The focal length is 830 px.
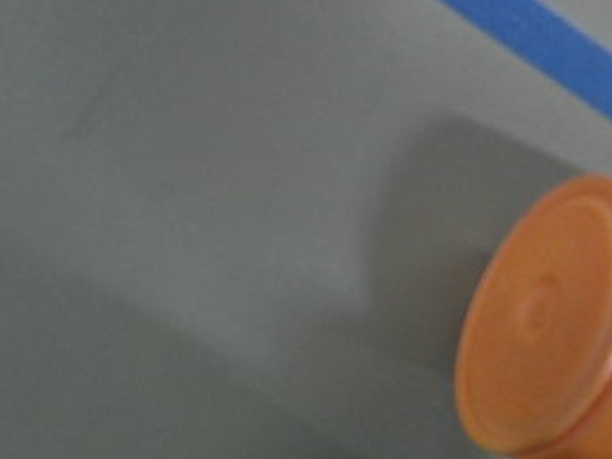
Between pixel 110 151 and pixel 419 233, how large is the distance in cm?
5.6

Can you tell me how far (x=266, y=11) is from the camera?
0.473 feet

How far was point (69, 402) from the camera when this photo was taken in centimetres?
13.9

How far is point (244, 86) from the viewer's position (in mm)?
144

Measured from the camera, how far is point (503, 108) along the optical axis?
154mm

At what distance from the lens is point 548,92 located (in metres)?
0.155

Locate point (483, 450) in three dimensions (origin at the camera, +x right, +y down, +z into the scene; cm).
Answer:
(3.3, 4.2, 15.5)

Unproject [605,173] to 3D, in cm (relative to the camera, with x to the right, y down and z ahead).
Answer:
(5.5, -1.0, 15.8)

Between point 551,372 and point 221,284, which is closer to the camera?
point 551,372

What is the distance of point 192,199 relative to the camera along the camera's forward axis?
142 millimetres

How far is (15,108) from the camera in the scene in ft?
0.447

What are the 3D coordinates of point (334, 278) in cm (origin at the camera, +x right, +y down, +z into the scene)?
(0.5, 0.9, 14.8)

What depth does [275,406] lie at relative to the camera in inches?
5.77

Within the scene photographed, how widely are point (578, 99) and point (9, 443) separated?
11.8 centimetres

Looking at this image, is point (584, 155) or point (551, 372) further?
point (584, 155)

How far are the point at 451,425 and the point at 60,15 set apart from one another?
99mm

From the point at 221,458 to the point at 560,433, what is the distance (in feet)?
0.196

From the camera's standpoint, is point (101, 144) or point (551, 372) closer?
point (551, 372)

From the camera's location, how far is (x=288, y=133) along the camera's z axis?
0.478 feet

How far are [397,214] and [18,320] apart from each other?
6.8 cm

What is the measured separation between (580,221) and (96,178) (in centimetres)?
7.7
